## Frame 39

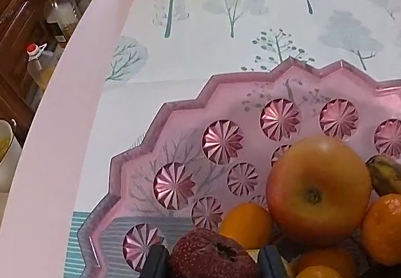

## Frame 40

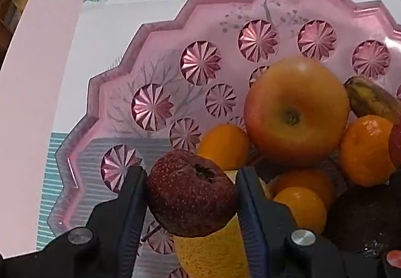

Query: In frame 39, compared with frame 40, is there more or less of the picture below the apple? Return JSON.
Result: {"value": "less"}
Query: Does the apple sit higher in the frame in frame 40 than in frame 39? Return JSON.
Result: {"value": "yes"}
